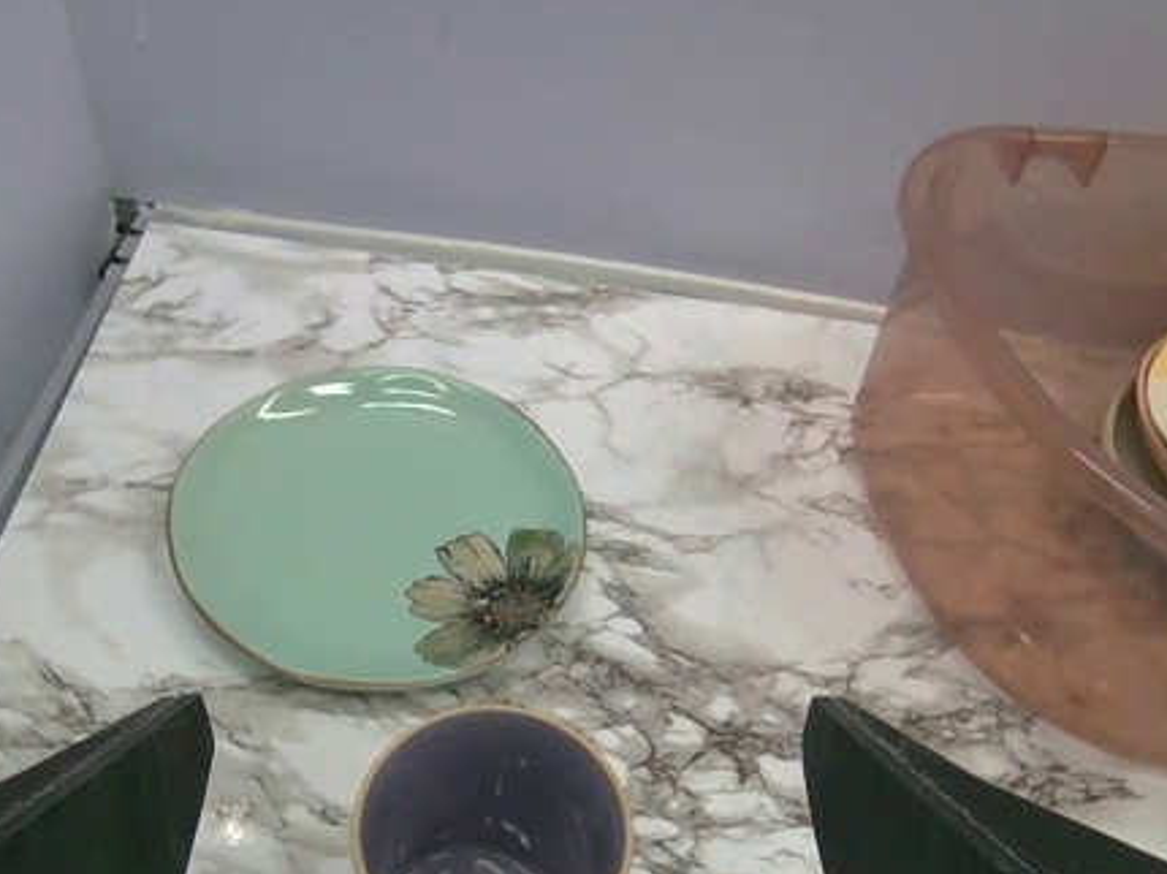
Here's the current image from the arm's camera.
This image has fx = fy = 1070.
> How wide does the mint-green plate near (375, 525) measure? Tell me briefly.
Something like 197 mm.
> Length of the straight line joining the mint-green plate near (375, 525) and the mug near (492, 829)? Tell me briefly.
Straight line: 194 mm.
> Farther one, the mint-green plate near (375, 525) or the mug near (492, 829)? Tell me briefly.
Farther: the mint-green plate
